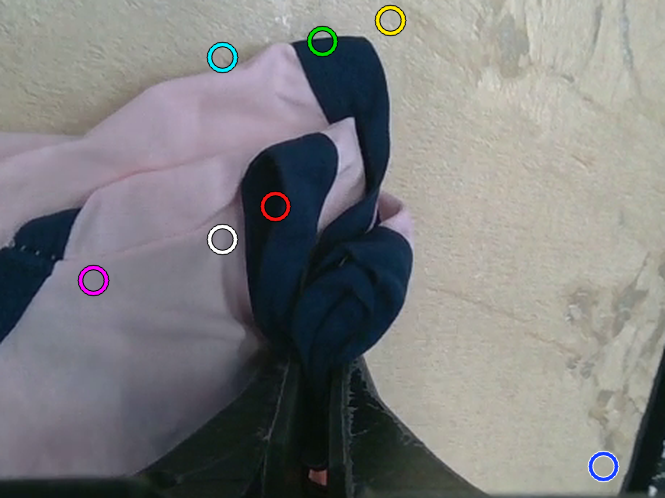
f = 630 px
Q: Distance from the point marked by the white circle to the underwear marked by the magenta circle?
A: 2.6 centimetres
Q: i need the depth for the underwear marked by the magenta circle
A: 12.4 centimetres
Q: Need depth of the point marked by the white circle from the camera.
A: 13.1 centimetres
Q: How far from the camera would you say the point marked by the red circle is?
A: 13.0 centimetres
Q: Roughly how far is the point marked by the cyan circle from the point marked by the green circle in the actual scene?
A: 2.2 centimetres
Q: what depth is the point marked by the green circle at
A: 13.6 centimetres
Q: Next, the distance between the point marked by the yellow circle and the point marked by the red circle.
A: 5.5 centimetres
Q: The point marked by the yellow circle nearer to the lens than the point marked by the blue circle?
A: yes
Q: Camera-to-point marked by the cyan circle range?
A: 13.3 centimetres
